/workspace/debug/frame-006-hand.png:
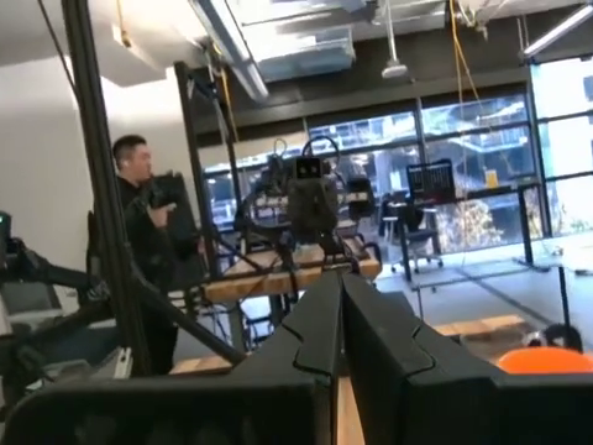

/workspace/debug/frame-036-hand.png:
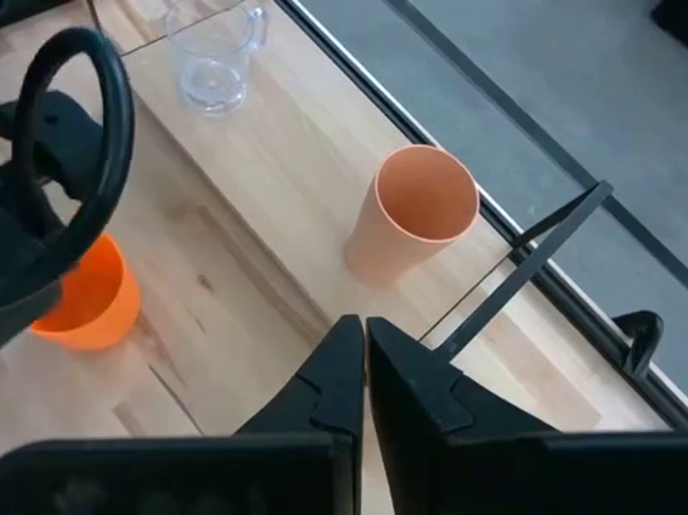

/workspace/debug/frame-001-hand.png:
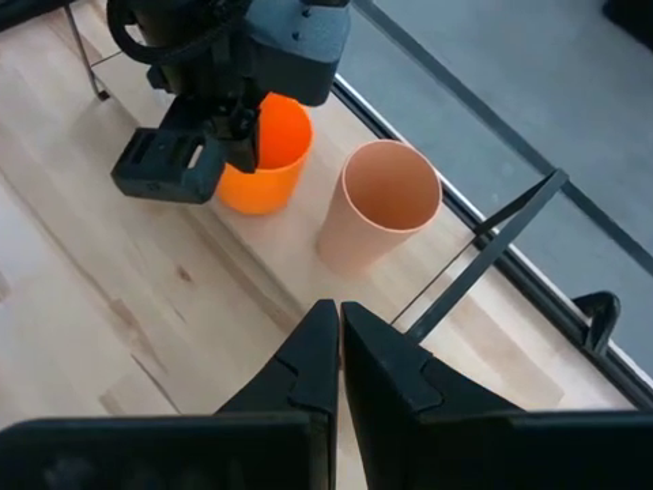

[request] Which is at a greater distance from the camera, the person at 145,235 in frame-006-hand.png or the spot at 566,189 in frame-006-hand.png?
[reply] spot at 566,189 in frame-006-hand.png
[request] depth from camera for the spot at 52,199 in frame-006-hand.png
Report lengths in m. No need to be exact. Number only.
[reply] 3.8
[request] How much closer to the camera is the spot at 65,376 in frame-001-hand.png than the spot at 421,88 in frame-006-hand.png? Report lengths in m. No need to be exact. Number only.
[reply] 4.3
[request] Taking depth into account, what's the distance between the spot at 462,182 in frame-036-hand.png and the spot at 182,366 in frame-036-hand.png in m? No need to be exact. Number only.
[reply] 0.3
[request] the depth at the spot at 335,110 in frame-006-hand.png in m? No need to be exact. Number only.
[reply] 4.8
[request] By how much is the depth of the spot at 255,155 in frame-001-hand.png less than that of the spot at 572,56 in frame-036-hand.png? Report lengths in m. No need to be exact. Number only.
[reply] 1.6
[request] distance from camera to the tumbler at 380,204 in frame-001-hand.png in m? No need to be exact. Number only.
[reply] 0.4
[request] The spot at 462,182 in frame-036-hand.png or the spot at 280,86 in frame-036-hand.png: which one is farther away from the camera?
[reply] spot at 280,86 in frame-036-hand.png
